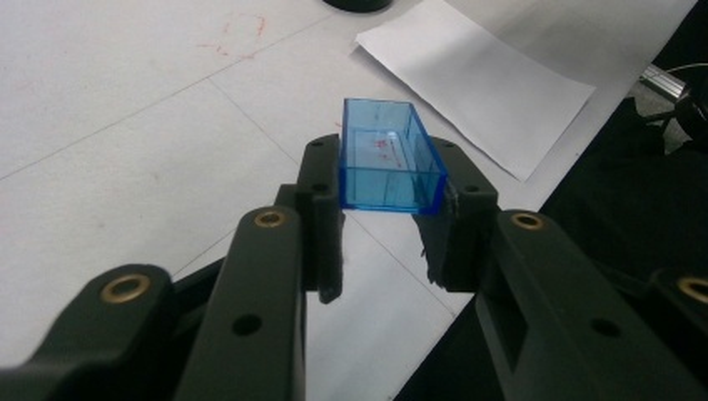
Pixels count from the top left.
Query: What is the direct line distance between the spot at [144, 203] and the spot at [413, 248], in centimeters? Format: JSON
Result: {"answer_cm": 13.8}
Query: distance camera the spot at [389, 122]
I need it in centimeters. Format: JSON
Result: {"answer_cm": 13.3}
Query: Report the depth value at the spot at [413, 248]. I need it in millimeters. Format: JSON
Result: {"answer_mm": 193}
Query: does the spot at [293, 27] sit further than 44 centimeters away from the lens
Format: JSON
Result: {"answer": false}
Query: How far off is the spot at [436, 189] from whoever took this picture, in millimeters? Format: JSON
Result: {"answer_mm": 92}
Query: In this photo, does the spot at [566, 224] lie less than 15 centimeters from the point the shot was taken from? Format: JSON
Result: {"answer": false}
